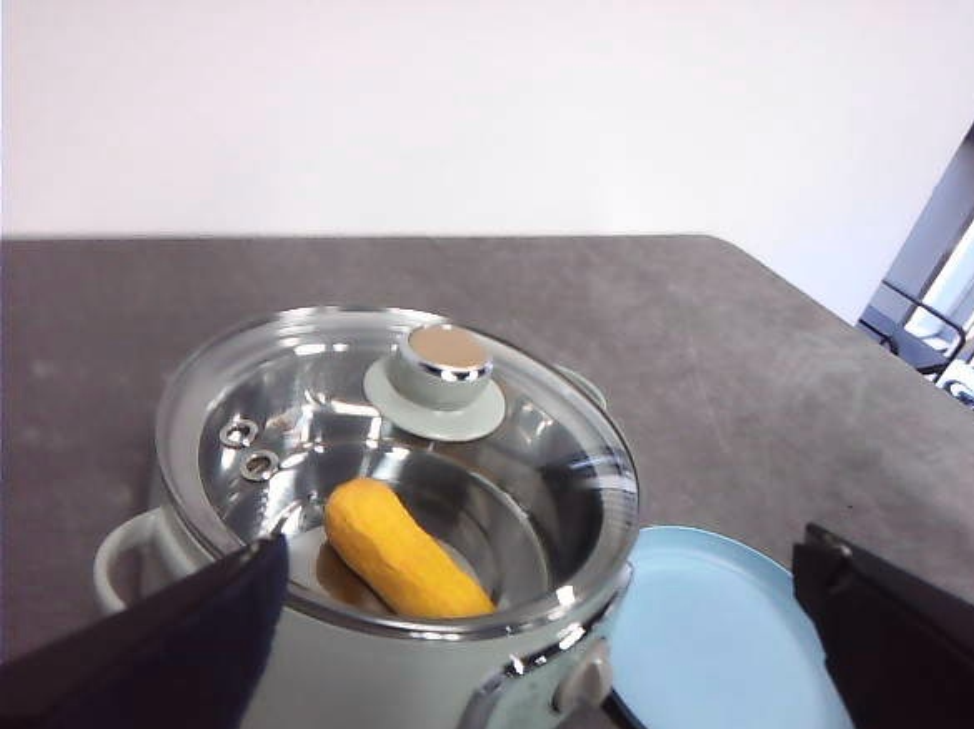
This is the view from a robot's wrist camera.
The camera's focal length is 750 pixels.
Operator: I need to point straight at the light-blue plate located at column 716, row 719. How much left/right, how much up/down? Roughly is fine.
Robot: Right: 11 cm, then down: 28 cm.
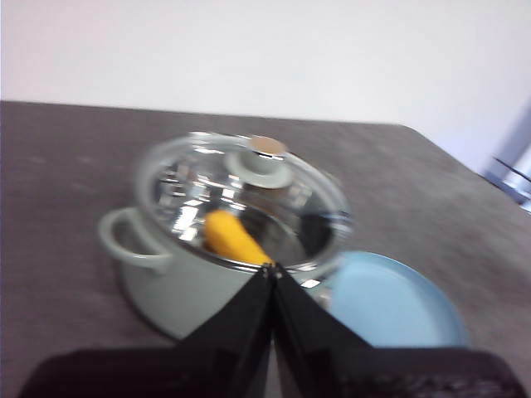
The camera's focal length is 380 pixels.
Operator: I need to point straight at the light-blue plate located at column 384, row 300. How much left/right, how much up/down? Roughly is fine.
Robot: Right: 16 cm, then down: 24 cm.
